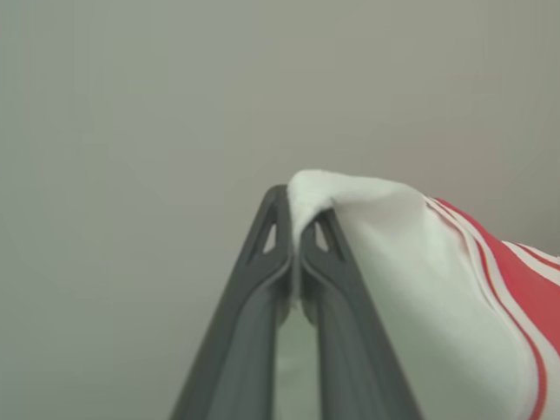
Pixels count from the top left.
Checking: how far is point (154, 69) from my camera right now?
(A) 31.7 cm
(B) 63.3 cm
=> A
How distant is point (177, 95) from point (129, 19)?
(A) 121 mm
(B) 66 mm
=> B
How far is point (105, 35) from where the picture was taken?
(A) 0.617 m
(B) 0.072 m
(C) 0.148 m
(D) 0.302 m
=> D
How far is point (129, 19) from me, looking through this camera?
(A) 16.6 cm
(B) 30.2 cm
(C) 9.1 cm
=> B
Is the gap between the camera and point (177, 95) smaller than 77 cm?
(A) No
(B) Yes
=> B
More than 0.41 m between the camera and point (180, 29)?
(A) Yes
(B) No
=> B
